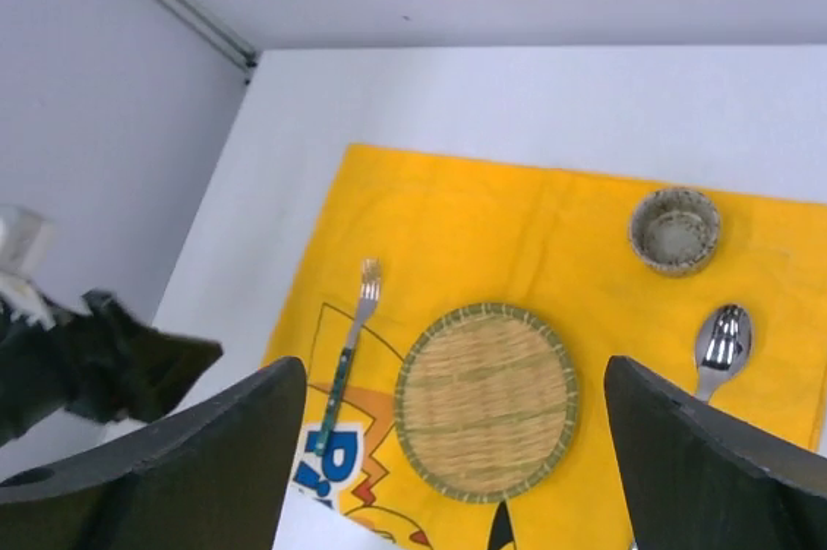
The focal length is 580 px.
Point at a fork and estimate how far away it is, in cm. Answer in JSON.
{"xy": [372, 266], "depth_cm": 62.8}
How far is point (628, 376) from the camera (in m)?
0.14
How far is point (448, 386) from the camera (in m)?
0.54
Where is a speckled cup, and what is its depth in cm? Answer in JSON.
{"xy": [675, 223], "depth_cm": 49.5}
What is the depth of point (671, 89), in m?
0.54
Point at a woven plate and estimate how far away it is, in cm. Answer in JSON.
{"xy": [486, 405], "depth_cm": 52.4}
